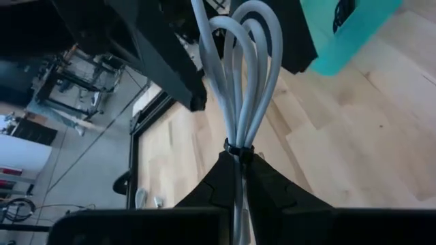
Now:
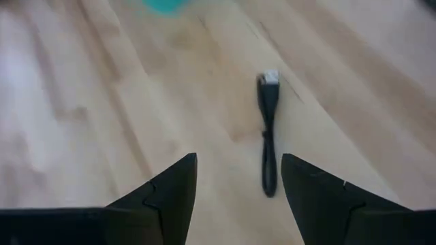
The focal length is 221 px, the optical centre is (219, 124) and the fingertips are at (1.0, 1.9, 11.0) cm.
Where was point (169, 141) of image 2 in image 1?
[343, 190]
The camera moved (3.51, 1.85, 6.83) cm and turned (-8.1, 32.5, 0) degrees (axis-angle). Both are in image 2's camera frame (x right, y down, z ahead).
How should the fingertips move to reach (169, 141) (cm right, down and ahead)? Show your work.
Match in image 1: (343, 190)
Lens distortion: small
With the camera's turn undone = (343, 190) rotated by (8.1, -32.5, 0) degrees = (205, 150)
Shift in x = 205 − 169 = 36 px
Pixels from centre = 205 − 219 = -14 px
Depth = (focal length × move right − pixels from centre × move ahead) ÷ shift = (221 × 3.51 − (-14) × 6.83) ÷ 36 = (775.71 − (-95.62)) ÷ 36 = 871.33 ÷ 36 = 24.2 cm
Right of the camera = (x − centre x) × depth ÷ focal length = (169 − 219) × 24.2 ÷ 221 = -5.5 cm
Down from the camera = (y − centre y) × depth ÷ focal length = (141 − 124) × 24.2 ÷ 221 = 1.9 cm
From the fingertips = (right, down, depth) − fingertips = (-5.5, 1.9, 24.2) − (1.0, 1.9, 11.0) = (-6.5, 0.0, 13.2) cm
Would the fingertips close on that exact spot? no
